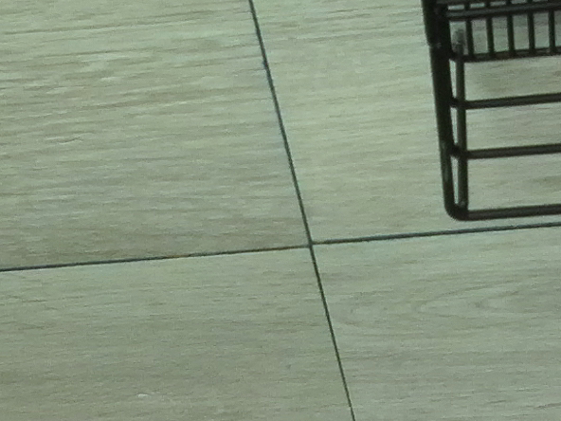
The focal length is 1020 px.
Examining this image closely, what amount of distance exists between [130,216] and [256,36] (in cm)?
10.5

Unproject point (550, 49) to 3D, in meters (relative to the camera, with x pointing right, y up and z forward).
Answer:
(0.092, 0.055, 0.344)

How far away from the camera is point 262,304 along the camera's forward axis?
457 mm

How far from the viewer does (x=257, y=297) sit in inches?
17.88

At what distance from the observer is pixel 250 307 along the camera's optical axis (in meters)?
0.460

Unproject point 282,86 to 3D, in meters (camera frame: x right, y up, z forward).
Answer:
(0.001, 0.047, 0.386)

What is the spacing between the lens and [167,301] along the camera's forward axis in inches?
18.27

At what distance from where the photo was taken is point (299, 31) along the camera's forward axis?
0.371 metres

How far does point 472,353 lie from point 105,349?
6.73 inches

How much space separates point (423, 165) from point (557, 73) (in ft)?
0.211

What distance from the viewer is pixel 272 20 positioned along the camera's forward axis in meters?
0.369

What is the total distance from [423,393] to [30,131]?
213 millimetres

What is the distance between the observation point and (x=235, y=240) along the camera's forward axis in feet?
1.430

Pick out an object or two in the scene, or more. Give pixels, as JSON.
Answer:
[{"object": "black wire holder", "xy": [542, 211]}]

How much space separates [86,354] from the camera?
493 millimetres
